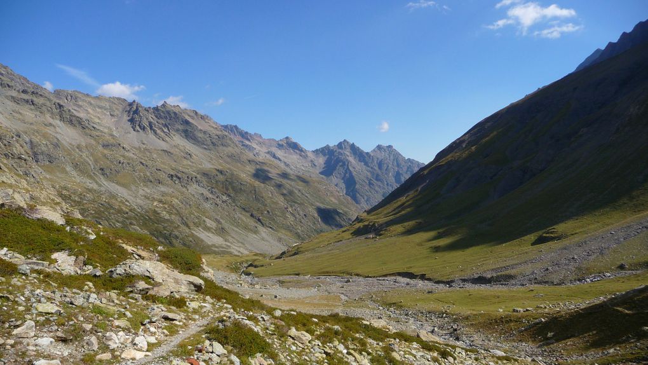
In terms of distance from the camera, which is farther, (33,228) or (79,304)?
(33,228)

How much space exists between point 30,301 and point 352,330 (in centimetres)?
2048

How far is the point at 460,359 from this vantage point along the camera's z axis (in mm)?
27078

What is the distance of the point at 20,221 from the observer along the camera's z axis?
27.0 metres

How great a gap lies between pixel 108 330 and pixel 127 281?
8287mm

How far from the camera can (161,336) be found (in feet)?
58.5

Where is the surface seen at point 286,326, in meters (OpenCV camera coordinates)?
(-2.44, 9.27, 21.83)

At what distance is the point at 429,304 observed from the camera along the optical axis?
64.1m

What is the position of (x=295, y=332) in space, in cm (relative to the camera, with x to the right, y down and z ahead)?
(-183, 951, 2144)

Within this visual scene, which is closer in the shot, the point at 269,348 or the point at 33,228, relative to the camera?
the point at 269,348

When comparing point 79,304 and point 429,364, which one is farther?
point 429,364

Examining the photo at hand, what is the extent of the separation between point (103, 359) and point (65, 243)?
16.6m

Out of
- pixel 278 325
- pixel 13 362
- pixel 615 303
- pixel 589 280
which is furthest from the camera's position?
pixel 589 280

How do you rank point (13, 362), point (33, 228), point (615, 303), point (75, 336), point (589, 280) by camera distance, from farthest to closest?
point (589, 280), point (615, 303), point (33, 228), point (75, 336), point (13, 362)

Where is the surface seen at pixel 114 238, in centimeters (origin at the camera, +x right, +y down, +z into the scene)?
(-2414, 641, 3906)

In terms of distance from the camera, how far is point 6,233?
80.4ft

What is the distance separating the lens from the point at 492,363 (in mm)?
27812

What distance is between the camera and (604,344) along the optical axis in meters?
29.6

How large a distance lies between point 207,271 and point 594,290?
58050 mm

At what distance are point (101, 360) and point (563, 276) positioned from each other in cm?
8028

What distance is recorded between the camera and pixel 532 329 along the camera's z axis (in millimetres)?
37469

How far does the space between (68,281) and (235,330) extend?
11.3 m

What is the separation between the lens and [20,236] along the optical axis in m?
24.9
